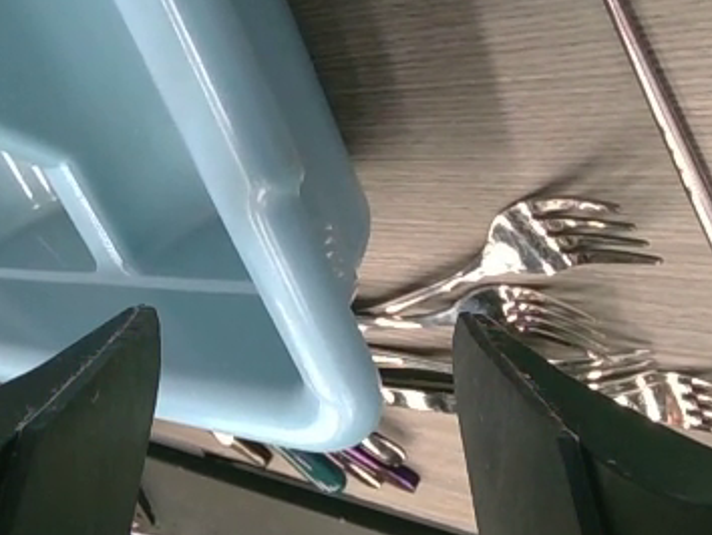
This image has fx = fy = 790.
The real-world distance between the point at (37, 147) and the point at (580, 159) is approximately 17.3 centimeters.
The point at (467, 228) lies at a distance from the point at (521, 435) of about 16.8 centimeters.
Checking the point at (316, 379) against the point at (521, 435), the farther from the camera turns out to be the point at (316, 379).
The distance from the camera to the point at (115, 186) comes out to 27.6 centimeters.
